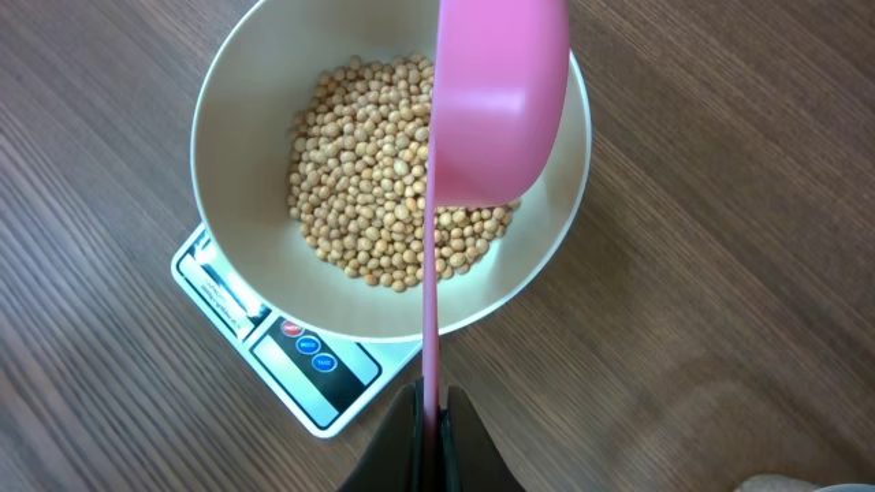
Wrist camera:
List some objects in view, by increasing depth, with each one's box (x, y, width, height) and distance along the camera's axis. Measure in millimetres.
1. white bowl: [191, 0, 401, 342], 215 mm
2. white digital kitchen scale: [171, 224, 250, 215], 261 mm

